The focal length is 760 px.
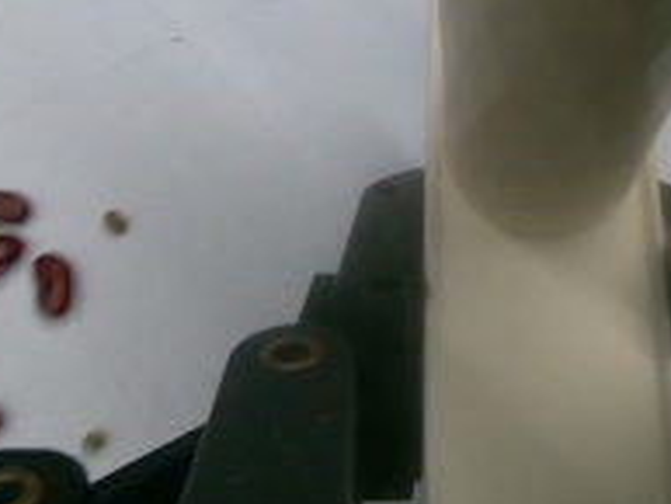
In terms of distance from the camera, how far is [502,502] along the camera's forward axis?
0.249 feet

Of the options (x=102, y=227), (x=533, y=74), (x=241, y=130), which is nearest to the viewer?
(x=533, y=74)

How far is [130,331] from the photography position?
0.592 feet

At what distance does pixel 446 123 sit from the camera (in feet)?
0.305

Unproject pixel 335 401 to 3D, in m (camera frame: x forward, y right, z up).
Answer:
(0.068, 0.000, -0.013)

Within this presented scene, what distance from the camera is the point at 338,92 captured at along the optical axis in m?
0.224

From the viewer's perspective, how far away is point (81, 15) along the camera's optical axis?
0.729 ft

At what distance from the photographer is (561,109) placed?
7.5 centimetres

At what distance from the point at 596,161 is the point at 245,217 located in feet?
0.422

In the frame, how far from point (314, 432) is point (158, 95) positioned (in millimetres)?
166

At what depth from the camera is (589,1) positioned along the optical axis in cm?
6.1

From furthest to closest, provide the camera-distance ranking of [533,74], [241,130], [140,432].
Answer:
[241,130], [140,432], [533,74]

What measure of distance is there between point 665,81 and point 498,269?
29 mm

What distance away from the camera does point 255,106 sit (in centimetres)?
21.7

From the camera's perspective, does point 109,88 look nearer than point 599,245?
No

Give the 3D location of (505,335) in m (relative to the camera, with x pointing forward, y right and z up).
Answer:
(0.084, 0.019, -0.009)

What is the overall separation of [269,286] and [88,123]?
6.5 cm

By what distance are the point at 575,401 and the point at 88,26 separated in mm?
188

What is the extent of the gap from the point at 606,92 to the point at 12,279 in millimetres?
150

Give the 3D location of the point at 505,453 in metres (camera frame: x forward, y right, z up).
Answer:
(0.078, 0.018, -0.021)

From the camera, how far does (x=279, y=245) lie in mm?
197

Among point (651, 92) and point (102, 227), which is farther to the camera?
point (102, 227)

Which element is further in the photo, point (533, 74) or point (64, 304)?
point (64, 304)
